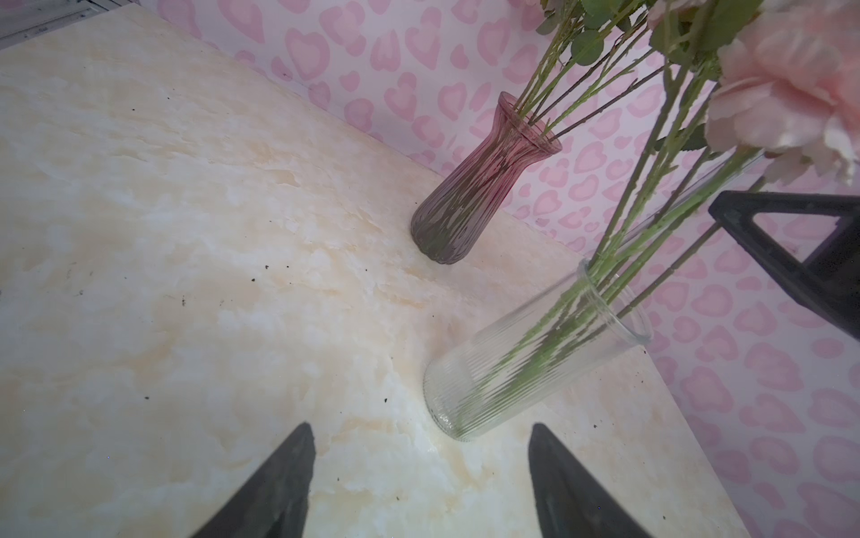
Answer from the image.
Right or left: which way to slide the gripper toward the purple ribbed vase?
Right
Distance of the purple ribbed vase from the lens? Roughly is fine. Don't use digits.
Three hundred ninety-one millimetres
